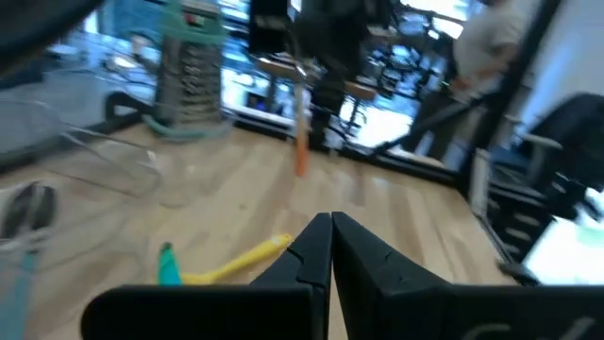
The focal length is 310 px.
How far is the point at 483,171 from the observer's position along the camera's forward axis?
2.148 feet

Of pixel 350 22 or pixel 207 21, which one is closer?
pixel 350 22

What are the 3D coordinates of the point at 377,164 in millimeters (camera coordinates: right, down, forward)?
(175, -19, 726)

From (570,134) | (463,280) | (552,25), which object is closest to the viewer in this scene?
(463,280)

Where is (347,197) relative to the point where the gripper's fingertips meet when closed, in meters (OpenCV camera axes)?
(0.069, 0.026, 0.447)

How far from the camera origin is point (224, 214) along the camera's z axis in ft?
1.400

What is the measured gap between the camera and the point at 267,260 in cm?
36.7

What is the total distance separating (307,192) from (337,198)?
0.055m

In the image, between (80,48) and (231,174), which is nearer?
(231,174)

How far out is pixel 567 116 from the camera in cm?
201.3

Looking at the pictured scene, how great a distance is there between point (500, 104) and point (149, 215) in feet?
2.210

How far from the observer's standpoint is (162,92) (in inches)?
23.07

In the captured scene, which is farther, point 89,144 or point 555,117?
point 555,117

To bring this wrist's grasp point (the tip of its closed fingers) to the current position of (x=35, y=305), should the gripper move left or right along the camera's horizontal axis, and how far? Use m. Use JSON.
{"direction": "left", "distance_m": 0.233}

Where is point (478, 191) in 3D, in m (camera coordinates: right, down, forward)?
(0.367, 0.039, 0.642)

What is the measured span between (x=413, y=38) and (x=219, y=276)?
30.9 cm

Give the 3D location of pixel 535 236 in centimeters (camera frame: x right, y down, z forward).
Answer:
(54.3, 14.9, 70.9)

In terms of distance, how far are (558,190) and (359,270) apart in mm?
853

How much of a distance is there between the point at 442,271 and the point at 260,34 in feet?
1.264

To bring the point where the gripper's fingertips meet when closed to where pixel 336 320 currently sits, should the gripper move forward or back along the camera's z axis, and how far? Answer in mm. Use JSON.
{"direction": "forward", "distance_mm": 202}

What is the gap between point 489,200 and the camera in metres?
0.706

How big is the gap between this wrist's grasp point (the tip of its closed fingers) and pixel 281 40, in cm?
27.0

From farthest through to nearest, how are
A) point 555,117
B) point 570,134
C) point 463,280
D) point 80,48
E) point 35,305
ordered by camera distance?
point 80,48 > point 555,117 > point 570,134 > point 463,280 > point 35,305

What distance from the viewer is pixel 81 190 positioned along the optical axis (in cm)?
40.1

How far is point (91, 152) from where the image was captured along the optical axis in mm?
490

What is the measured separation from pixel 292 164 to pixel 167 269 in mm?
369

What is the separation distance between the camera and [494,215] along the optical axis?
2.343 feet
